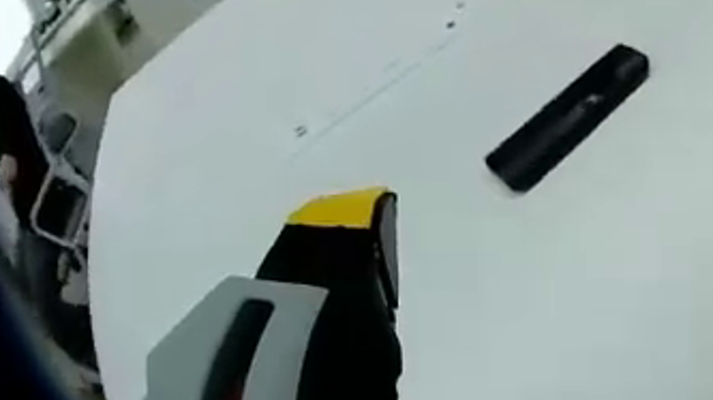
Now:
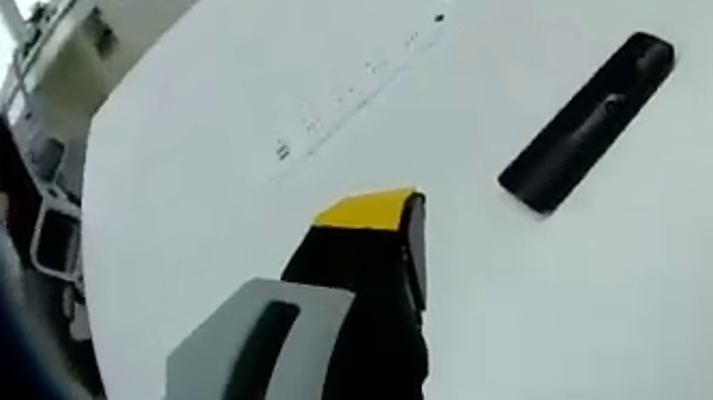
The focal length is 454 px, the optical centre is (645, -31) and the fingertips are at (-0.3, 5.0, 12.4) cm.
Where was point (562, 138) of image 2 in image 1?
[543, 129]
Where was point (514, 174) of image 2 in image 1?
[499, 157]
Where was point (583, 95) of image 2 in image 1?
[566, 94]
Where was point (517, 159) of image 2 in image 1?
[502, 144]
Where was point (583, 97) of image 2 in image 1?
[566, 96]
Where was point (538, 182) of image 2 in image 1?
[519, 166]
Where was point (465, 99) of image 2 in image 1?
[466, 95]
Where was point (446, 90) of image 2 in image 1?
[450, 87]
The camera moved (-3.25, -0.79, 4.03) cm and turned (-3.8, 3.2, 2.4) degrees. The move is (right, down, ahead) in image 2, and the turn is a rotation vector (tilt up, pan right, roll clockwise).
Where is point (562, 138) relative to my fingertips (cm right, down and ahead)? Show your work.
Same point in image 1: (543, 129)
Lens distortion: small
With the camera's turn undone = (543, 129) rotated by (3.8, -3.2, -2.4) degrees = (525, 102)
Disparity in x = 525 - 562 = -37 px
Pixels from centre = 525 - 645 = -120 px
Depth = (focal length * move right - pixels from centre * move ahead) / disparity = (454 * (-3.25) - (-120) * 4.03) / (-37) = (-1475.5 - (-483.6)) / (-37) = -991.9 / (-37) = 26.8 cm
Right of the camera ≈ -5.2 cm
Down from the camera ≈ 10.7 cm
Offset = (right, down, depth) - fingertips = (-5.2, 10.7, 26.8) - (-0.3, 5.0, 12.4) = (-4.9, 5.7, 14.4) cm
Is that point where the fingertips would close? no
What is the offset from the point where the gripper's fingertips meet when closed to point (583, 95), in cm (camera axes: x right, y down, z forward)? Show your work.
Same point in image 1: (566, 94)
Lens distortion: small
With the camera's turn undone = (566, 94) rotated by (3.8, -3.2, -2.4) degrees = (546, 67)
Disparity in x = 546 - 583 = -37 px
Pixels from centre = 546 - 645 = -99 px
Depth = (focal length * move right - pixels from centre * move ahead) / disparity = (454 * (-3.25) - (-99) * 4.03) / (-37) = (-1475.5 - (-398.97)) / (-37) = -1076.53 / (-37) = 29.1 cm
Right of the camera ≈ -4.1 cm
Down from the camera ≈ 8.3 cm
Offset = (right, down, depth) - fingertips = (-4.1, 8.3, 29.1) - (-0.3, 5.0, 12.4) = (-3.8, 3.3, 16.7) cm
Is that point where the fingertips would close? no
